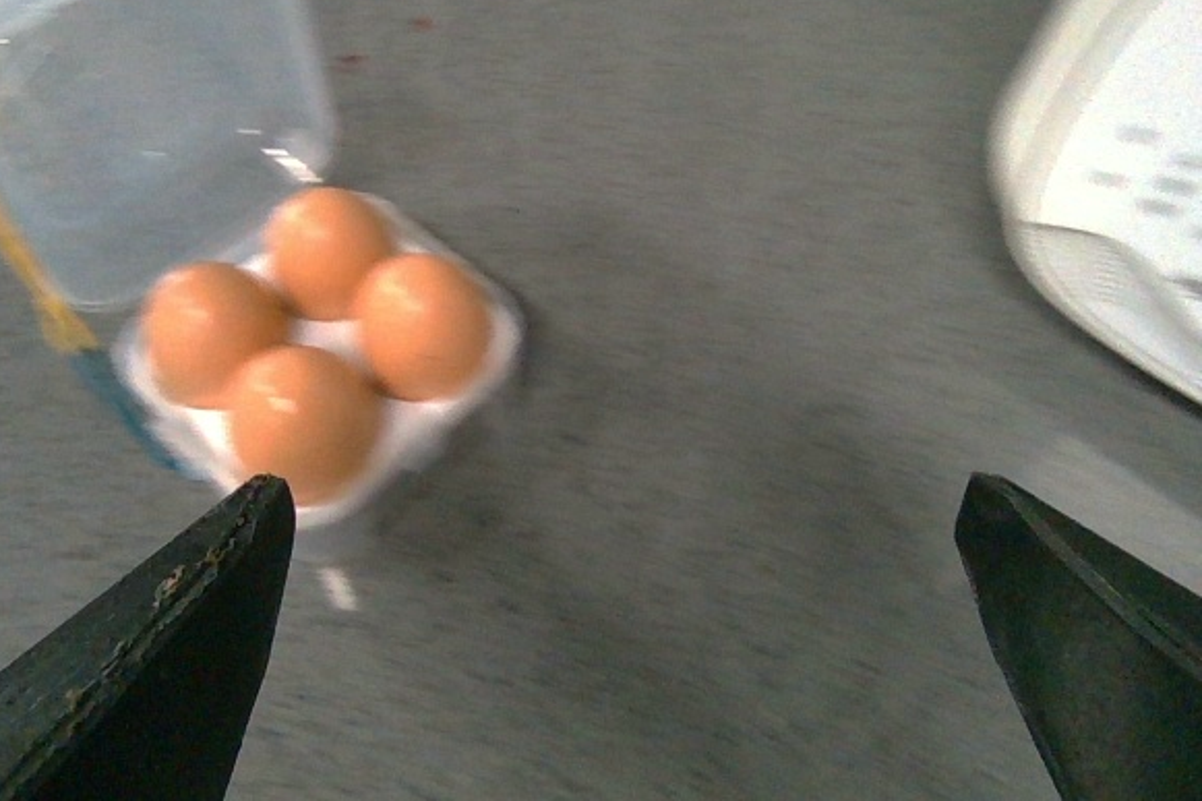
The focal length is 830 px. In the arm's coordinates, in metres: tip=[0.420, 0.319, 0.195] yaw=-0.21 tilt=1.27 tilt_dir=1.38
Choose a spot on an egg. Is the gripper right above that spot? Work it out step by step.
Egg: at (212, 315)
Going straight down, the gripper lands at: (602, 788)
Gap right in the picture ≈ -0.108 m
Gap up in the picture ≈ 0.108 m
Picture right, in the arm's axes = (cos(yaw), sin(yaw)) = (cos(-0.21), sin(-0.21)) = (0.978, -0.208)
Picture up, in the arm's axes = (-sin(yaw), cos(yaw)) = (0.208, 0.978)
Move = gap right × picture right + gap up × picture up = -0.108 × (0.978, -0.208) + 0.108 × (0.208, 0.978) = (-0.083, 0.128) m
Target = tip + move = (0.420, 0.319) + (-0.083, 0.128) = (0.337, 0.447) m
Distance to move = √((-0.083)² + 0.128²) = 0.153 m
Lined up (within 0.02 m)? 0.153 ≥ 0.02, so no
